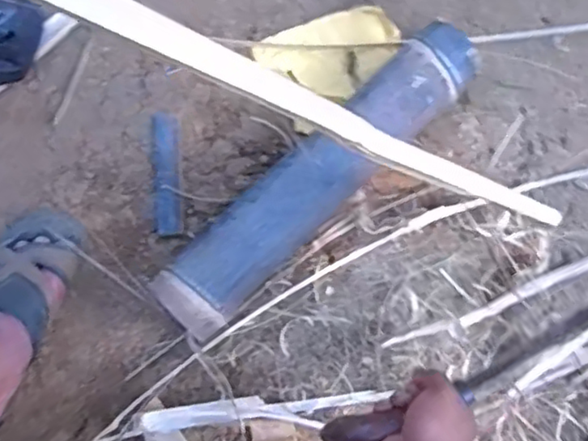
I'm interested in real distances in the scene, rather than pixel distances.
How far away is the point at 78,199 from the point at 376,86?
15.79 inches

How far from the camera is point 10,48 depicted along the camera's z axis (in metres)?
0.793

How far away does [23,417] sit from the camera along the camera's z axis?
760 millimetres

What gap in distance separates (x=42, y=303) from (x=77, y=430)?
0.513ft

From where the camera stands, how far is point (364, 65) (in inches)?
34.90

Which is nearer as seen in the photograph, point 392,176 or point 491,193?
point 491,193

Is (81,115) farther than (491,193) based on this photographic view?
Yes

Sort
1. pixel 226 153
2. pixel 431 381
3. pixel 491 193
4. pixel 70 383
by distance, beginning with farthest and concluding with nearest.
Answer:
pixel 226 153
pixel 70 383
pixel 491 193
pixel 431 381

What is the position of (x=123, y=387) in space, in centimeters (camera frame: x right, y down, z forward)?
(-20.3, 20.0, 76.7)

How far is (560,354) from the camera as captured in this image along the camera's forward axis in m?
0.724

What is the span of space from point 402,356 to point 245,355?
0.605 feet

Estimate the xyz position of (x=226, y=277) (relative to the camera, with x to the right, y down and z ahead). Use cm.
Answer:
(-7.4, 6.3, 70.7)

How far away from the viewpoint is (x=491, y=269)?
0.777 m

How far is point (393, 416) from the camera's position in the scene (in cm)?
57.0

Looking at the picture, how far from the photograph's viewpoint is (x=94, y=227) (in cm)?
82.0

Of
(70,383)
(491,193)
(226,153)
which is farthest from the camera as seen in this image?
(226,153)

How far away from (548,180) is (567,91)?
129mm

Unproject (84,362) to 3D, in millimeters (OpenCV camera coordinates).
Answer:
(-253, 173, 778)

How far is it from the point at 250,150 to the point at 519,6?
1.366ft

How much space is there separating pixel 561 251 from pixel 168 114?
52.7 cm

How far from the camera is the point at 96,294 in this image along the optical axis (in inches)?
31.40

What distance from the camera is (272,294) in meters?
0.771
